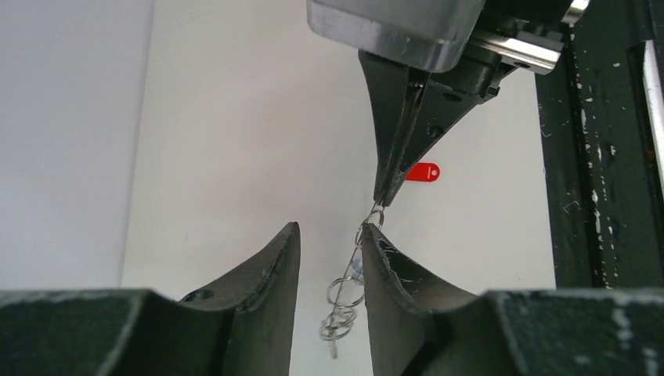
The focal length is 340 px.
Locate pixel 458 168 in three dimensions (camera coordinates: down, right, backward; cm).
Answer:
(-2.3, 13.9, -37.6)

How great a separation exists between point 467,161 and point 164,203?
1.702 feet

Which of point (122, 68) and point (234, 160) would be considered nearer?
point (234, 160)

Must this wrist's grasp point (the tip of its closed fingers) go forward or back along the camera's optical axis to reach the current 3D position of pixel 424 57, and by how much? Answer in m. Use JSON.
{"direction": "back", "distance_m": 0.067}

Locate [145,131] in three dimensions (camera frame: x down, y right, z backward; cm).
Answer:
(-11.8, -38.4, -68.1)

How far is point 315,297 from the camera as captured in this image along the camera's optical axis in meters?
0.43

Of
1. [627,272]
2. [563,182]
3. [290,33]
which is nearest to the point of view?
[627,272]

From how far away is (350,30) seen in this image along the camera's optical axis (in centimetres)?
8.6

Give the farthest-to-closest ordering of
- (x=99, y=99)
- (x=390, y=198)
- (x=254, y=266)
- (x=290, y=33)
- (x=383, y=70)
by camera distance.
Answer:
(x=99, y=99) → (x=290, y=33) → (x=390, y=198) → (x=383, y=70) → (x=254, y=266)

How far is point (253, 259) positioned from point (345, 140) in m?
0.36

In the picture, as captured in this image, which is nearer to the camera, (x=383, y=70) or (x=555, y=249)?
(x=383, y=70)

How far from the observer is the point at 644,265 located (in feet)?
0.94

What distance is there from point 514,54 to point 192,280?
55.5 cm

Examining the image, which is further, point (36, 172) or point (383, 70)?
point (36, 172)

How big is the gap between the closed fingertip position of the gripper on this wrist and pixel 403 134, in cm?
6.3

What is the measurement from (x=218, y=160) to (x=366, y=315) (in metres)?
0.35

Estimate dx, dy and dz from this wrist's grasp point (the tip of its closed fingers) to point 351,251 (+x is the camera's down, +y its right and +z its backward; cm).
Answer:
(5.9, 2.4, -27.0)

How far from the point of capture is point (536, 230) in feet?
1.08

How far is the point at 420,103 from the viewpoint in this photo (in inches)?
5.79

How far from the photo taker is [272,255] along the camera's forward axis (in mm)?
105

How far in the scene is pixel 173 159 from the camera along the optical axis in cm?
62.2

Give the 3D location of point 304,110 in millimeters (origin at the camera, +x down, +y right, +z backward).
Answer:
(-115, -42, -493)

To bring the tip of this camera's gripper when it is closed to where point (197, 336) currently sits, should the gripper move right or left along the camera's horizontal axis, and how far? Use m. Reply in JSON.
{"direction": "left", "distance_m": 0.017}

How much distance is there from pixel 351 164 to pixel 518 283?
23.1 cm

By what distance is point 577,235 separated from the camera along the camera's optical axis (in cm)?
31.6

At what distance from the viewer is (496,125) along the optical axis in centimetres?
36.6

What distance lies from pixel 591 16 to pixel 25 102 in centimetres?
78.0
